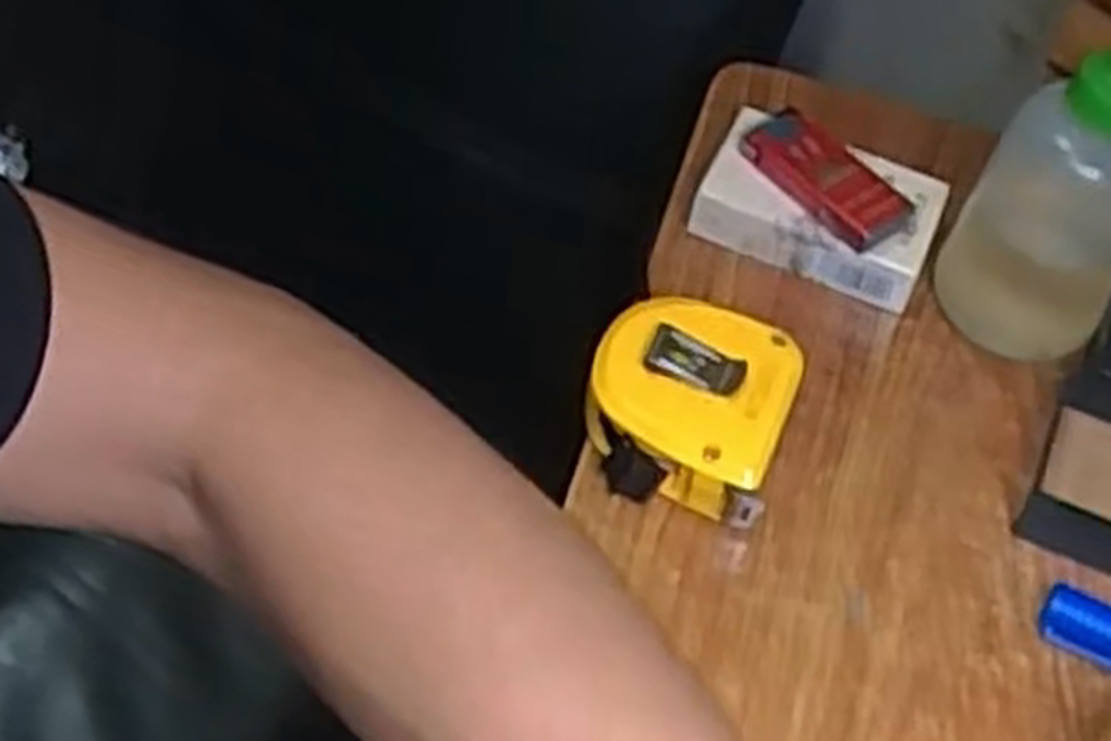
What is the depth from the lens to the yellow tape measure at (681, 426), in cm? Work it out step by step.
Edge pixels: (703, 301), (640, 502)
True size parallel to the image plane: about 7.1 cm
Size in the image = sqrt((703 - 640)^2 + (502 - 301)^2) = 211 px
Focal length: about 1410 px
Depth = focal length * true size / size in the image = 1410 * 7.1 / 211 = 47.4 cm
